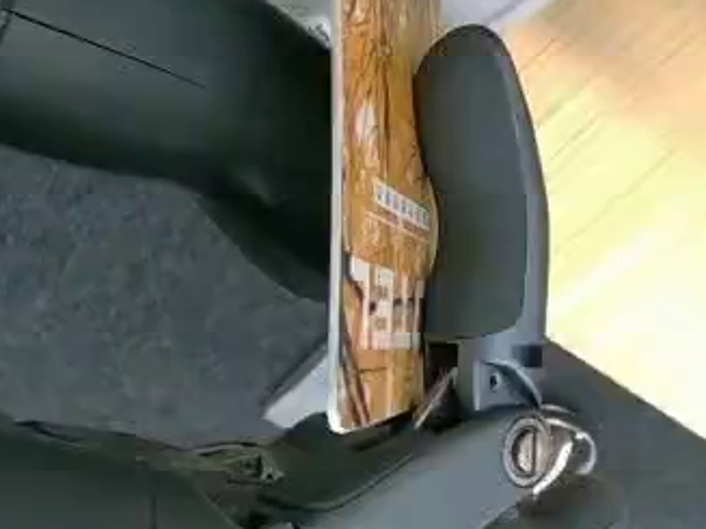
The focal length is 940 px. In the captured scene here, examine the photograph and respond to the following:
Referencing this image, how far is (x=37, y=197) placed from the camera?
1.156 metres

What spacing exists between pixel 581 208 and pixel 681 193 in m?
0.030

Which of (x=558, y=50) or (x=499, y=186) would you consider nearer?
(x=499, y=186)

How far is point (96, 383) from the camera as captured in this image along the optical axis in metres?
1.402

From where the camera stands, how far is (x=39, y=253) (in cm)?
121.7

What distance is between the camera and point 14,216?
117.1 centimetres

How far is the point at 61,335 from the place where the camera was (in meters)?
1.325

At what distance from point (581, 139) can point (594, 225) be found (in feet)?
0.108

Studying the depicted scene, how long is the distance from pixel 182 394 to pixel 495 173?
53.83 inches

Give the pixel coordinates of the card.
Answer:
(383, 70)

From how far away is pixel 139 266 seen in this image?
1.257m

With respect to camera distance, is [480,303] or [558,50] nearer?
[480,303]

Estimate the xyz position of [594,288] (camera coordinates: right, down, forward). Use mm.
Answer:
(76, 8, 289)

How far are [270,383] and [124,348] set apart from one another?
23.2 centimetres

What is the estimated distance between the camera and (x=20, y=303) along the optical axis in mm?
1271

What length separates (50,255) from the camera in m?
1.219

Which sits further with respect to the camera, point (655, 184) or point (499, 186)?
point (655, 184)

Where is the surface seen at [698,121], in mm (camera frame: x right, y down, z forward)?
(95, -39, 250)
